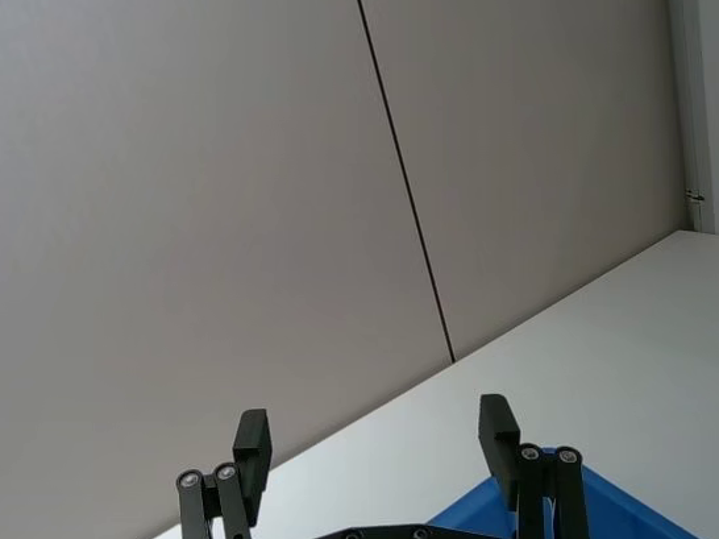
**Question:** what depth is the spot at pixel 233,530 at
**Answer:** 14.4 centimeters.

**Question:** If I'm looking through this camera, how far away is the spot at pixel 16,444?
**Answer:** 42.6 centimeters.

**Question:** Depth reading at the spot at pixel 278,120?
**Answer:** 47.3 centimeters.

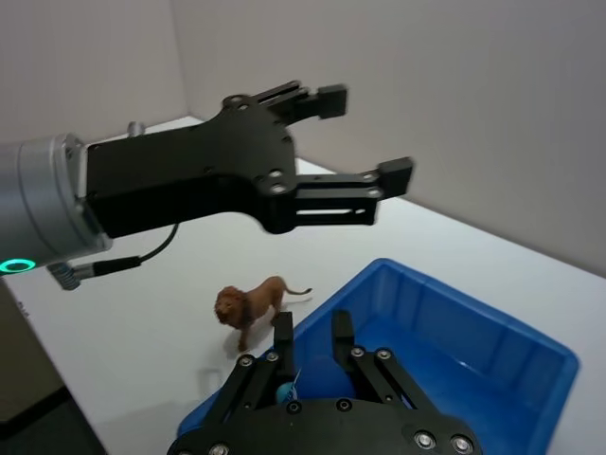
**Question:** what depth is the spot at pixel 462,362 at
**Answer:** 35.0 centimeters.

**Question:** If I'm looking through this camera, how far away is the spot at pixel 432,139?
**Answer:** 54.6 centimeters.

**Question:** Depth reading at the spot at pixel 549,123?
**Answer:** 43.3 centimeters.

